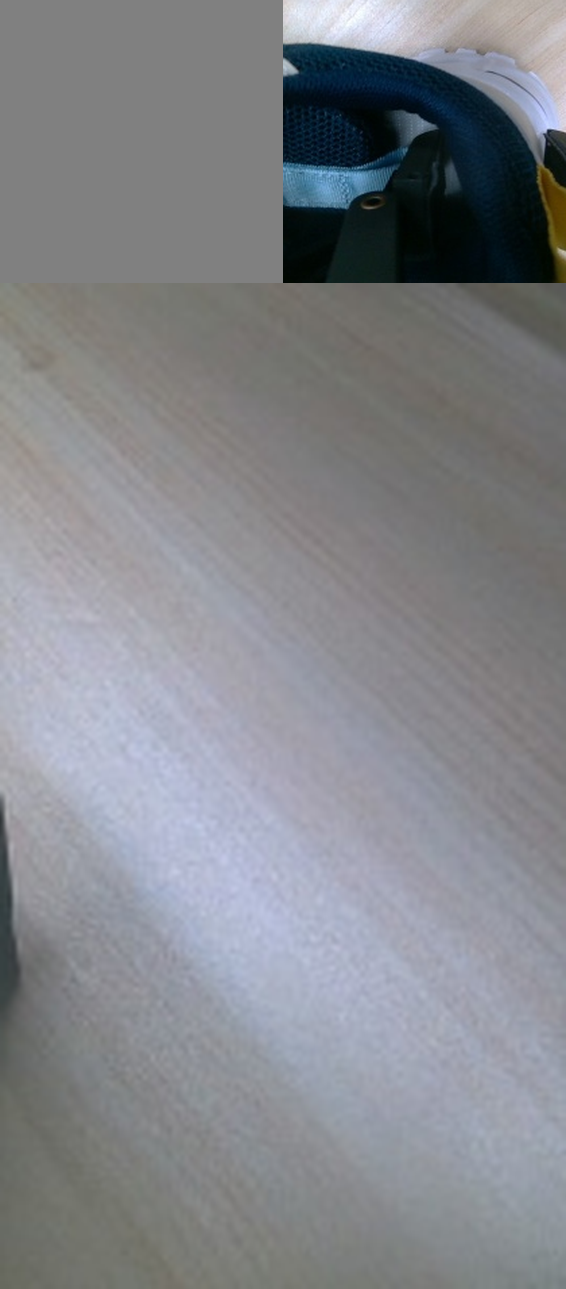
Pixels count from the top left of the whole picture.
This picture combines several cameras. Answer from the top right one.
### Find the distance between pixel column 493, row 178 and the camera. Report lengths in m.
0.071 m.

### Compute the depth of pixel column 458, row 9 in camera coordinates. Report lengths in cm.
13.7 cm.

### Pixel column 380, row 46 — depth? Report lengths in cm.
14.2 cm.

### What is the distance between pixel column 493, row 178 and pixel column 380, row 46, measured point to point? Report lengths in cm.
9.7 cm.

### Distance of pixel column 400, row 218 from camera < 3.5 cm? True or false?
False.

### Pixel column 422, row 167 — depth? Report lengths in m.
0.077 m.

